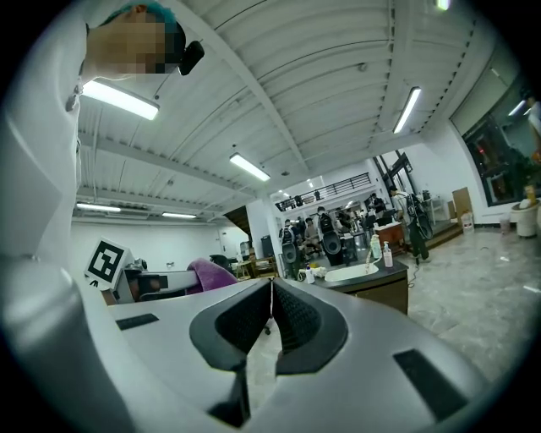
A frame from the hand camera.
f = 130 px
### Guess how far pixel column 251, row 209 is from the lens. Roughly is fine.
4.5 metres.

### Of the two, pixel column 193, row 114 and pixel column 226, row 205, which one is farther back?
Pixel column 226, row 205 is further away.

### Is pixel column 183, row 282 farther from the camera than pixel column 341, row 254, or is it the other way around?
Pixel column 341, row 254.

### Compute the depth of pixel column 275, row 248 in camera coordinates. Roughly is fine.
The depth is 3.7 metres.

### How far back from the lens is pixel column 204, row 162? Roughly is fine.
Maybe 2.2 metres.

